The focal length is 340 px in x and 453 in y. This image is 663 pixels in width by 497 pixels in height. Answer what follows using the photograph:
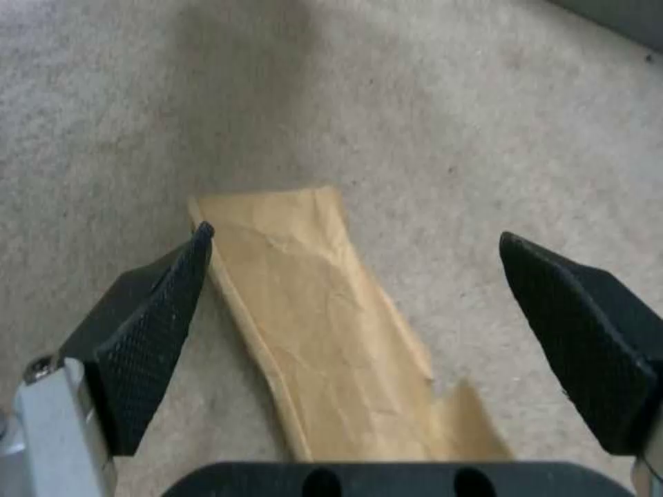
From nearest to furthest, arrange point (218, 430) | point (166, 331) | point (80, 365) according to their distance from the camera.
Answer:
1. point (80, 365)
2. point (166, 331)
3. point (218, 430)

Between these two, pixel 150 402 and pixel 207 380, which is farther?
pixel 207 380

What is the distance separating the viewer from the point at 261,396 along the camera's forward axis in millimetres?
192

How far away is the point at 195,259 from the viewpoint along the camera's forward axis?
107 mm

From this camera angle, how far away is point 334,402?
190 millimetres

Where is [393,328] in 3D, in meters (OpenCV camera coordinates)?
(0.039, 0.037, 0.212)

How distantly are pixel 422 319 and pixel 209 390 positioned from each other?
0.14m

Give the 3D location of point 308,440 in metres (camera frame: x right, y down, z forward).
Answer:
(-0.012, 0.077, 0.182)

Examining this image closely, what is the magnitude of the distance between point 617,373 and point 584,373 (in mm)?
11

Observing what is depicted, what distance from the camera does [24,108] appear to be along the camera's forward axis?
22.4 cm

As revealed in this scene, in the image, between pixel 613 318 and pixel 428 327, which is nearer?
pixel 613 318

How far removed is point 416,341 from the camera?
214mm

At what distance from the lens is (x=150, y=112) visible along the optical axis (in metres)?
0.24

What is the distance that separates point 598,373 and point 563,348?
0.039 feet

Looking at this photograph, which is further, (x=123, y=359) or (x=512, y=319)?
(x=512, y=319)

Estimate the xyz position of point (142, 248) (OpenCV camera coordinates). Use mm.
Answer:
(-114, -1, 203)

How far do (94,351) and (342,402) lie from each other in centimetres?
14.2

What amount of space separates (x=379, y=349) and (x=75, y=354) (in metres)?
0.16

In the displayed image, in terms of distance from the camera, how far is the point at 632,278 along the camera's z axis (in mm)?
260

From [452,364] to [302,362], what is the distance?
9.6 cm

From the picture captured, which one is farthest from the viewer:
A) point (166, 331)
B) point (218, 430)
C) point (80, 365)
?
point (218, 430)

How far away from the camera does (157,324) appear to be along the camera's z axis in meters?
0.09

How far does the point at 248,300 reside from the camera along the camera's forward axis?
205 millimetres
